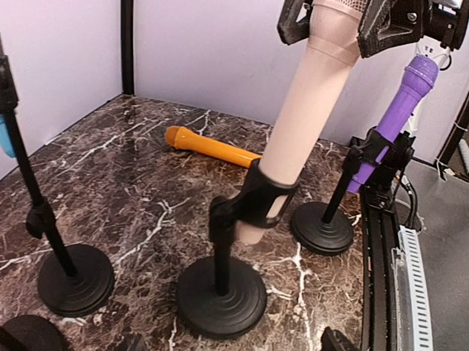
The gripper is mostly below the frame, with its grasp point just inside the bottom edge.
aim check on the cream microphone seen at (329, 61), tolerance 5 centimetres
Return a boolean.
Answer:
false
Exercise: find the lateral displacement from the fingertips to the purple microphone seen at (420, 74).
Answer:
right 25.0 centimetres
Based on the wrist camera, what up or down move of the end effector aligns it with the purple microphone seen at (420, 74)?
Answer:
up 12.0 centimetres
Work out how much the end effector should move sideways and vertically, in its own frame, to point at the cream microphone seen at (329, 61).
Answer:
right 6.2 centimetres, up 10.3 centimetres
